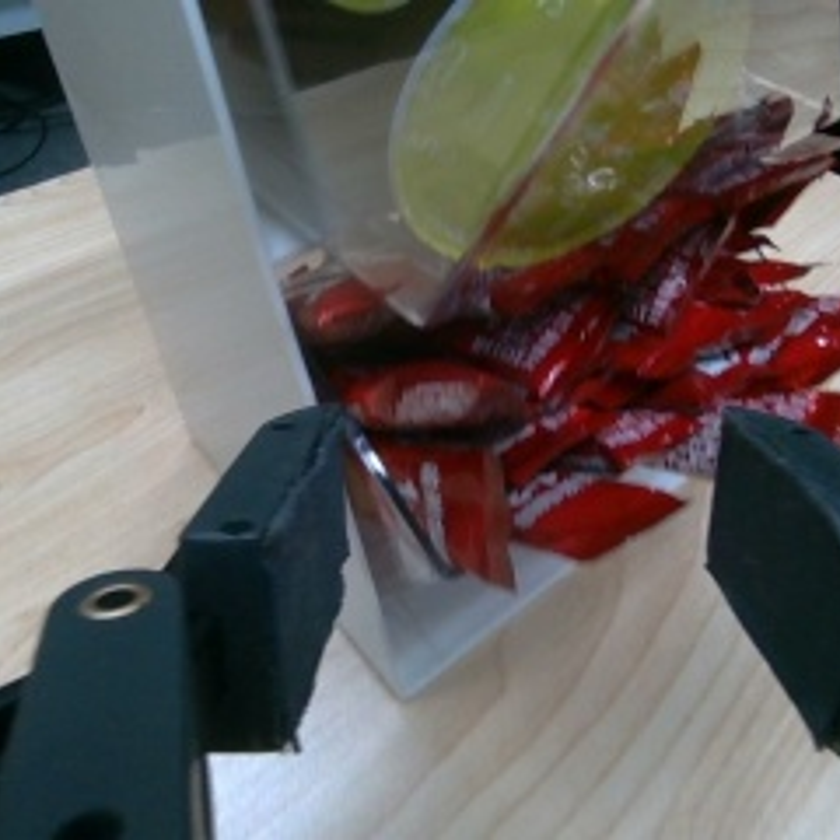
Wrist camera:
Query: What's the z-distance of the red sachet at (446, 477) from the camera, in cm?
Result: approximately 14.3 centimeters
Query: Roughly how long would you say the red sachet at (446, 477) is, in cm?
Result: approximately 3.0 centimeters
